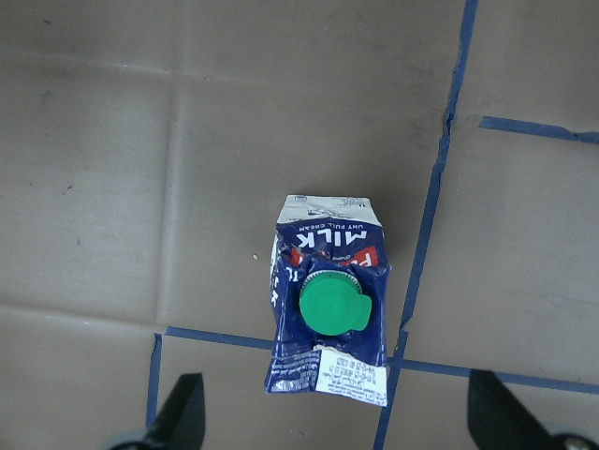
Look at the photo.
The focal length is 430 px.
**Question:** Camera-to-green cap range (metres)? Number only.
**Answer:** 0.214

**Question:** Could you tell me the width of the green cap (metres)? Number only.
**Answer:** 0.035

